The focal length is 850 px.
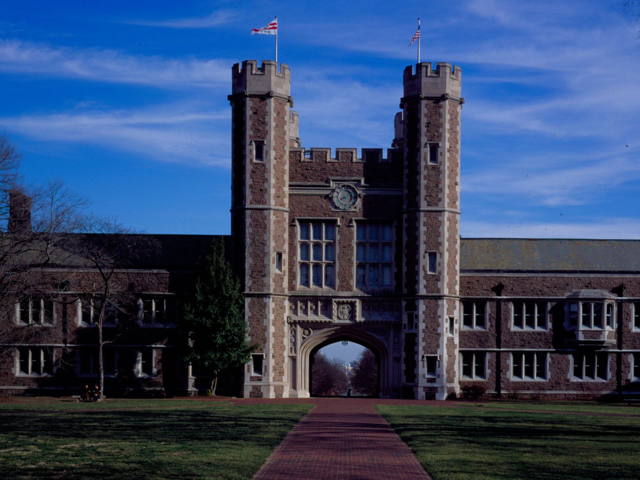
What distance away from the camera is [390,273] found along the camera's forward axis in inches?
1496

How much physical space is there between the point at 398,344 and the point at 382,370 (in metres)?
1.67

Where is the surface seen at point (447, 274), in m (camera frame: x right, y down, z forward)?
(5.61, 1.51, 37.01)

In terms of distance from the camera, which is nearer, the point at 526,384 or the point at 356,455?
the point at 356,455

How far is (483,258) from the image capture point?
40.7 m

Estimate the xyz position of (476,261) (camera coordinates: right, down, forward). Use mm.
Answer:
(7500, 1007, 40422)

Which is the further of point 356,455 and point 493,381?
point 493,381

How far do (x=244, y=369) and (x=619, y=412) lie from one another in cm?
1520

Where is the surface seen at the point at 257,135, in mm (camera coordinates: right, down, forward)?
(-2737, -4561, 37139)

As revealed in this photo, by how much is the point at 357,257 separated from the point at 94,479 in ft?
85.5

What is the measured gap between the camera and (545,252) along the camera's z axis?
41523mm

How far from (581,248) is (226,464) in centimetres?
3131

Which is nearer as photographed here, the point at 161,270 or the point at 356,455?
the point at 356,455

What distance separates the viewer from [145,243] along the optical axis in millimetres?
40286

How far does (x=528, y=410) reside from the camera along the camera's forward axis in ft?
98.8

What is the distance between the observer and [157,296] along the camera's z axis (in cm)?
3827

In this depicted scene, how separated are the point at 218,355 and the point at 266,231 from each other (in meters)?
5.75

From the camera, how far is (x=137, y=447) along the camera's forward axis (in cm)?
1648

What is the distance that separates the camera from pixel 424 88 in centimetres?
3762

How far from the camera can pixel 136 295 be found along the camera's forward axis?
38286 millimetres

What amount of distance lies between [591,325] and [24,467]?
30220 mm
